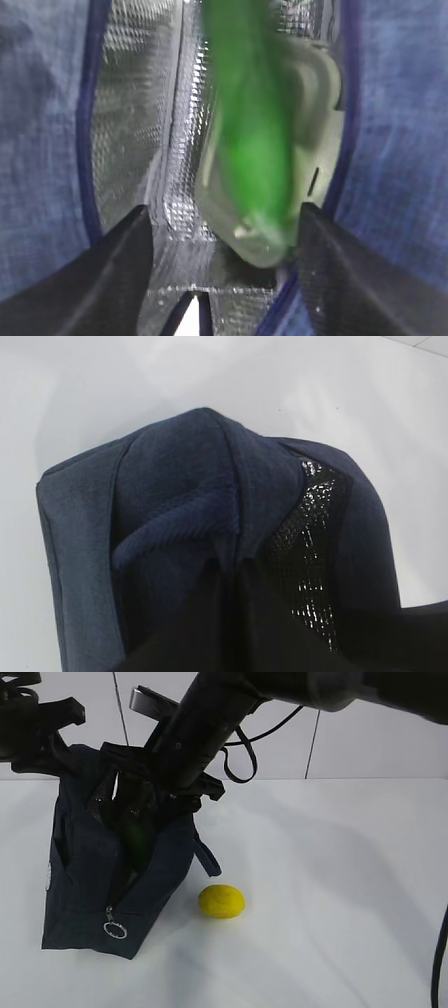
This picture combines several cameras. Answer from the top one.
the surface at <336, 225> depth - 10.0 centimetres.
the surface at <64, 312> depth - 6.4 centimetres.
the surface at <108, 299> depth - 8.1 centimetres.
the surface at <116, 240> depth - 9.3 centimetres.
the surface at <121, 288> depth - 9.0 centimetres.
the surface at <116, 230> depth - 9.9 centimetres.
